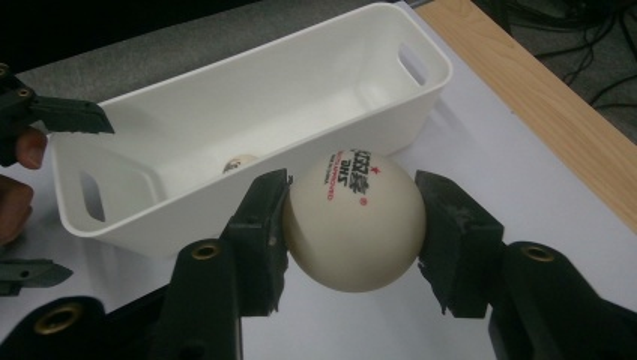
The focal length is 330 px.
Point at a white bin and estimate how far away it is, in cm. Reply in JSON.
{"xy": [335, 89], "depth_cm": 33.6}
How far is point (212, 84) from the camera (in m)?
0.258
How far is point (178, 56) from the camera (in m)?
1.300
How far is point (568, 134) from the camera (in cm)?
34.3
